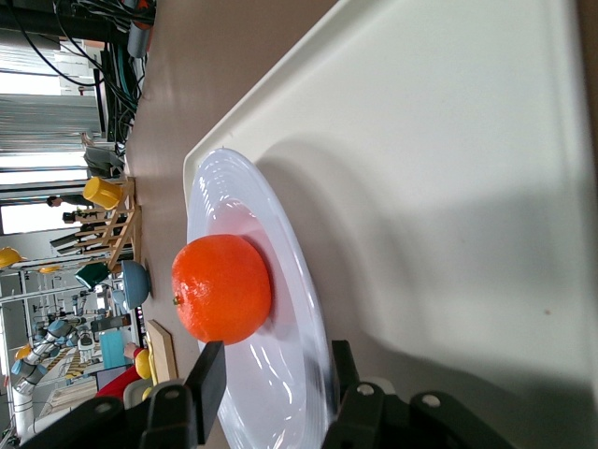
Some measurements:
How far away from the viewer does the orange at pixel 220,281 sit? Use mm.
222 millimeters

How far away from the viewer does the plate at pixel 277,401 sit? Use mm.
243 millimeters

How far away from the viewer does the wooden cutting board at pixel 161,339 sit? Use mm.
772 millimeters

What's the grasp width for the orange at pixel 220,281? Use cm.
6.1 centimeters

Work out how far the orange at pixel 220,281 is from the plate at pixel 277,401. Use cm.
9.3 centimeters

